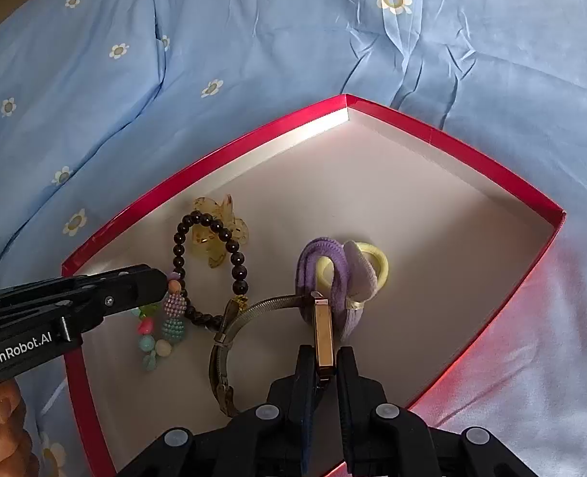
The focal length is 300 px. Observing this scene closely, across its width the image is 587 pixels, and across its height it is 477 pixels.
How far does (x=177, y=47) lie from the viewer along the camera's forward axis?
0.540 m

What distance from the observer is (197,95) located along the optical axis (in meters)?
0.474

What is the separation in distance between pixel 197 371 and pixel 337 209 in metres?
0.129

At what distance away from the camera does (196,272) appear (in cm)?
18.0

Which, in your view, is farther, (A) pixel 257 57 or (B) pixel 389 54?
(A) pixel 257 57

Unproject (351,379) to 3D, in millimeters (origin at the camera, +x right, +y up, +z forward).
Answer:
(19, -47, 89)

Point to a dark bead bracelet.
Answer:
(238, 269)

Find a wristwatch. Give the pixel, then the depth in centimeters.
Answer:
(323, 332), 11.4 centimeters

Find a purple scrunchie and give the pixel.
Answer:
(310, 261)

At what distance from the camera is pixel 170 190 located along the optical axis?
0.215 m

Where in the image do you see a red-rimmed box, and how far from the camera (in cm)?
[458, 147], 18.1 cm

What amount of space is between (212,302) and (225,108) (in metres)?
0.331

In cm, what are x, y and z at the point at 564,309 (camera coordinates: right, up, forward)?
(14.7, -3.3, 10.8)

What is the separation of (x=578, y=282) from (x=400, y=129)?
17.5 centimetres

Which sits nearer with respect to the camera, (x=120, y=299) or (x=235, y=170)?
(x=120, y=299)

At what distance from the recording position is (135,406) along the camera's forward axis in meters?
0.126

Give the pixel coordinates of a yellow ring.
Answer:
(378, 260)

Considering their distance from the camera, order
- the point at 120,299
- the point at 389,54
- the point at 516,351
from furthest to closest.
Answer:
the point at 389,54 → the point at 120,299 → the point at 516,351

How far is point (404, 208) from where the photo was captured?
18.0cm

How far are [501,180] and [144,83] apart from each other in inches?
27.82

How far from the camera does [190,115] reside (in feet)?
1.388

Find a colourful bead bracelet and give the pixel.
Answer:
[170, 320]

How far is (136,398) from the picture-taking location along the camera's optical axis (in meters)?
0.129
